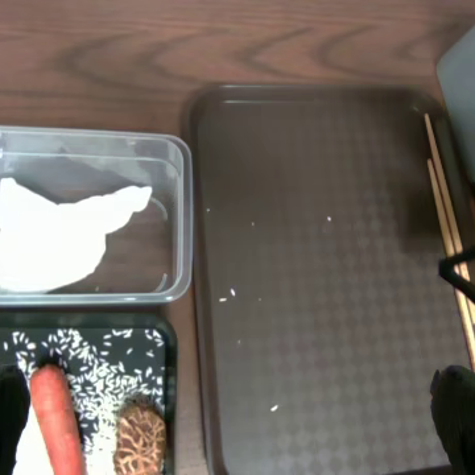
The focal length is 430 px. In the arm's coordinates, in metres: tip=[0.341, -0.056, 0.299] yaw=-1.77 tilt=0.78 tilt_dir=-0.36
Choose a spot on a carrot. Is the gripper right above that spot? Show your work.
Carrot: pixel (49, 383)
Where the gripper would land: (177, 377)
Gap right in the picture: about -0.103 m
Gap up in the picture: about -0.006 m
Picture right, in the arm's axes = (cos(yaw), sin(yaw)) = (cos(-1.77), sin(-1.77)) = (-0.198, -0.980)
Picture up, in the arm's axes = (-sin(yaw), cos(yaw)) = (0.980, -0.198)
Move = gap right * picture right + gap up * picture up = -0.103 * (-0.198, -0.980) + (-0.006) * (0.980, -0.198) = (0.015, 0.102) m
Target = tip + move = (0.341, -0.056) + (0.015, 0.102) = (0.356, 0.046) m
Length of the move = sqrt(0.015^2 + 0.102^2) = 0.103 m
Lined up (within 0.02 m)? 0.103 >= 0.02, so no
